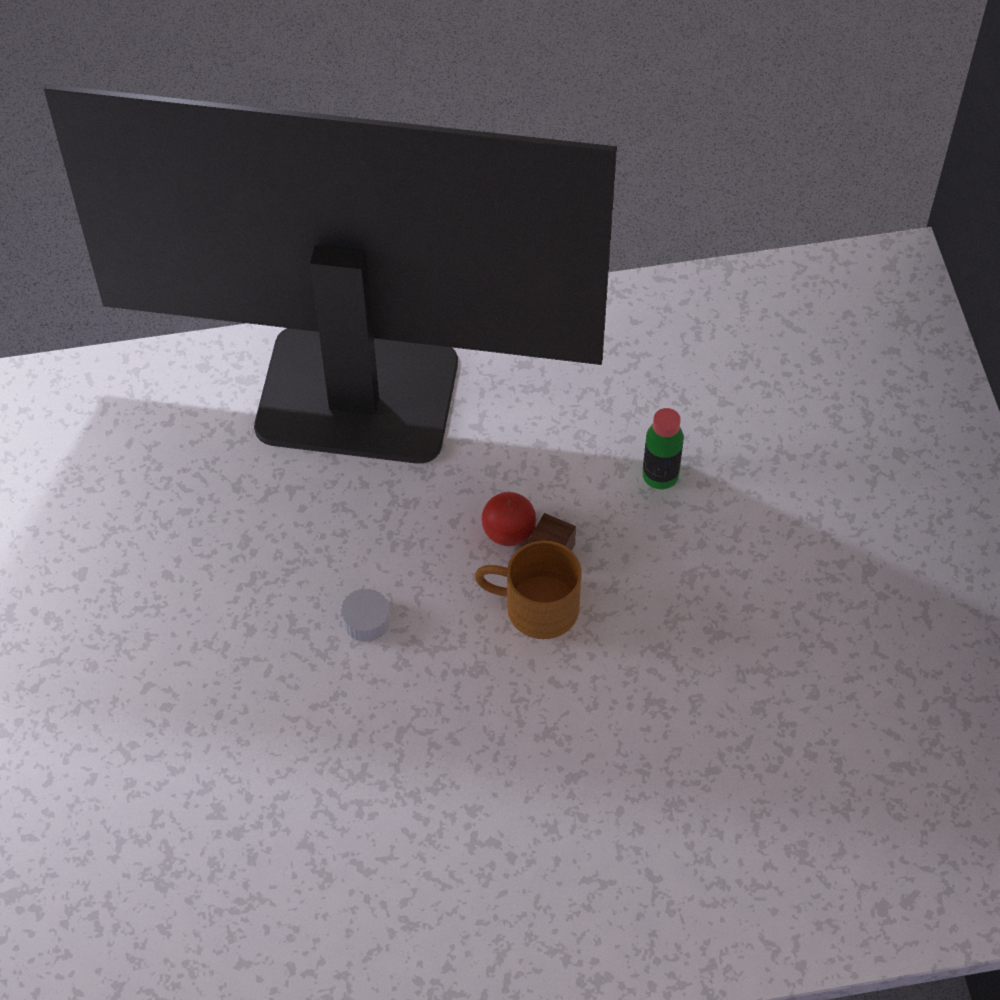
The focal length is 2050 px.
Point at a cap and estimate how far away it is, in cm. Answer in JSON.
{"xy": [365, 615], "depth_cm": 222.7}
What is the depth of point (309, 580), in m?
2.279
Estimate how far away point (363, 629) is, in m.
2.218
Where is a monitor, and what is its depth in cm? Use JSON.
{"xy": [344, 250], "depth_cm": 216.9}
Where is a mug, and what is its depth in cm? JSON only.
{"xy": [539, 588], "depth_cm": 226.8}
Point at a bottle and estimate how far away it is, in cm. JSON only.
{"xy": [663, 450], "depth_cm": 227.4}
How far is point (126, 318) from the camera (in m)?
3.512
